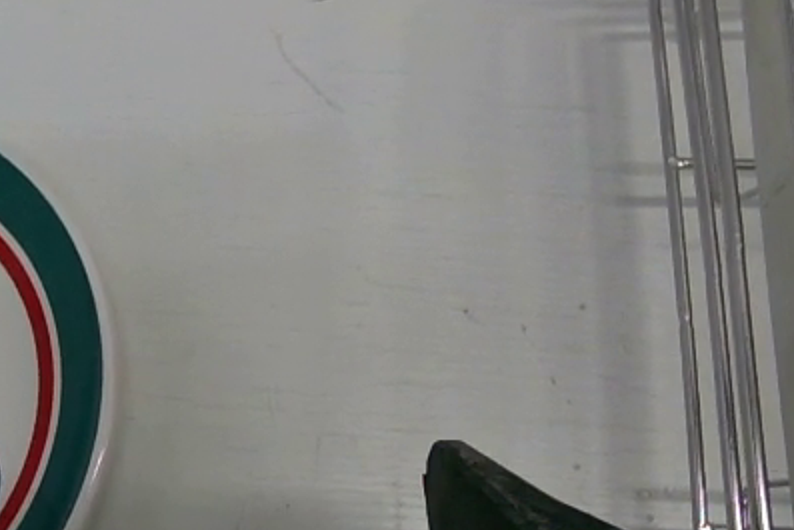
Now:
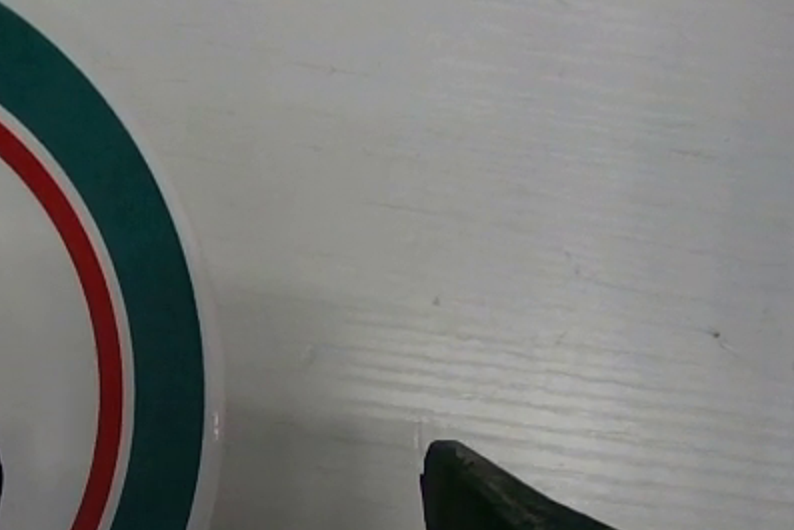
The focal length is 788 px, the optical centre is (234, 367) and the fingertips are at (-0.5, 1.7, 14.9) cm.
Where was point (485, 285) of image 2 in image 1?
[303, 293]
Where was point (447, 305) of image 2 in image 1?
[279, 308]
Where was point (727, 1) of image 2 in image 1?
[444, 99]
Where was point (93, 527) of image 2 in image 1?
[33, 475]
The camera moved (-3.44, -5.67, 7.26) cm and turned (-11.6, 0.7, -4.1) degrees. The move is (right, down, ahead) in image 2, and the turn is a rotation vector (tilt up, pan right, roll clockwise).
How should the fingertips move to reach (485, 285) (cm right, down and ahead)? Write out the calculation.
In image 1: (303, 293)
Lens distortion: small
With the camera's turn undone = (303, 293) rotated by (11.6, -0.7, 4.1) degrees = (307, 132)
Parallax in x = 307 - 485 = -178 px
Pixels from centre = 307 - 234 = 73 px
Depth = (focal length * move right - pixels from centre * move ahead) / parallax = (788 * (-3.44) - 73 * 7.26) / (-178) = (-2710.72 - 529.98) / (-178) = -3240.7 / (-178) = 18.2 cm
Right of the camera = (x - centre x) * depth / focal length = (485 - 234) * 18.2 / 788 = 5.8 cm
Down from the camera = (y - centre y) * depth / focal length = (285 - 367) * 18.2 / 788 = -1.9 cm
From the fingertips = (right, down, depth) - fingertips = (5.8, -1.9, 18.2) - (-0.5, 1.7, 14.9) = (6.3, -3.6, 3.3) cm
Between the fingers? no
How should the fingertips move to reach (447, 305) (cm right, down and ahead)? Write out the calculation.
In image 1: (279, 308)
Lens distortion: small
With the camera's turn undone = (279, 308) rotated by (11.6, -0.7, 4.1) degrees = (281, 146)
Parallax in x = 281 - 447 = -166 px
Pixels from centre = 281 - 234 = 47 px
Depth = (focal length * move right - pixels from centre * move ahead) / parallax = (788 * (-3.44) - 47 * 7.26) / (-166) = (-2710.72 - 341.22) / (-166) = -3051.94 / (-166) = 18.4 cm
Right of the camera = (x - centre x) * depth / focal length = (447 - 234) * 18.4 / 788 = 5.0 cm
Down from the camera = (y - centre y) * depth / focal length = (305 - 367) * 18.4 / 788 = -1.4 cm
From the fingertips = (right, down, depth) - fingertips = (5.0, -1.4, 18.4) - (-0.5, 1.7, 14.9) = (5.5, -3.1, 3.5) cm
Between the fingers? no
